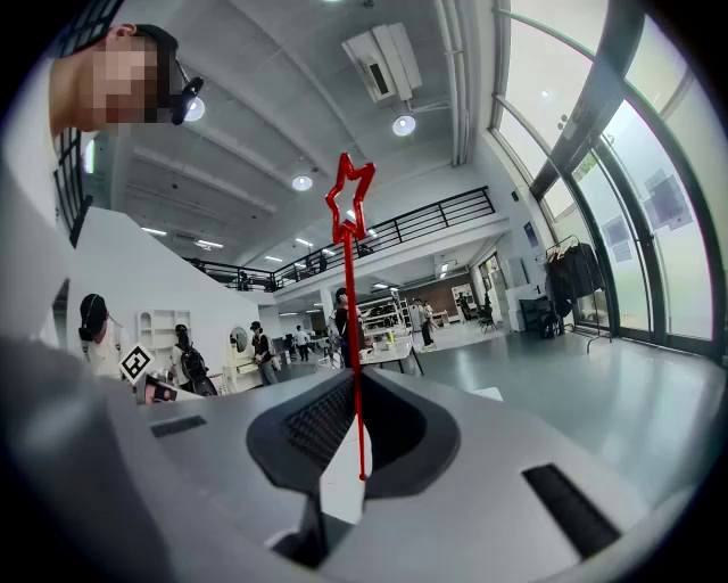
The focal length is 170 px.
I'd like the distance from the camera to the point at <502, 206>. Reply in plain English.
That's 3.25 meters.
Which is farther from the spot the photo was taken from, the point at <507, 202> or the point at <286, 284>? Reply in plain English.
It would be the point at <286, 284>.
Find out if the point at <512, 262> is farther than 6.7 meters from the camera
no
